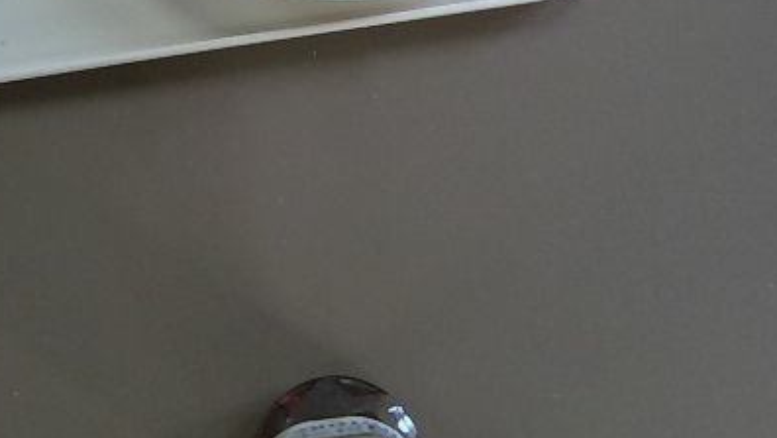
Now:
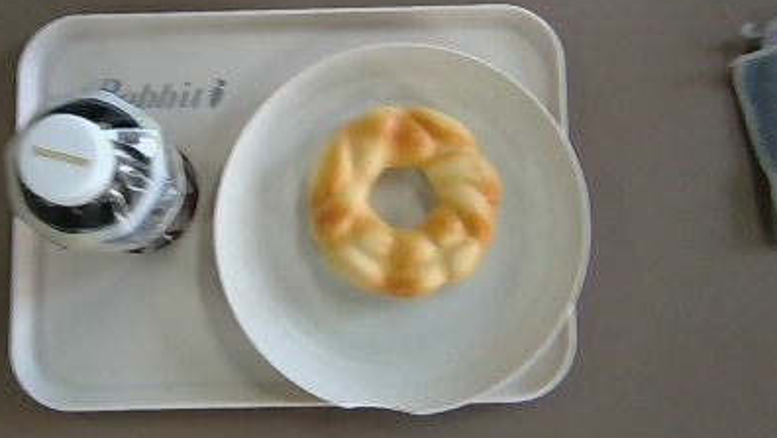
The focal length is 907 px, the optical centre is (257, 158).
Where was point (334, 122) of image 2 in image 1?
out of view
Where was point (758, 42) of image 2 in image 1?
out of view
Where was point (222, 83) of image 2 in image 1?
out of view
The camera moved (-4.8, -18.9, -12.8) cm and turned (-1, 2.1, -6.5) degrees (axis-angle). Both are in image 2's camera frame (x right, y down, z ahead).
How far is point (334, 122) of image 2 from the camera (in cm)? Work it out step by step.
In image 1: out of view, so can't triangulate
Estimated depth ≈ 50.6 cm
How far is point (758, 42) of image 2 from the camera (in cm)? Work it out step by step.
In image 1: out of view, so can't triangulate
Estimated depth ≈ 51.6 cm
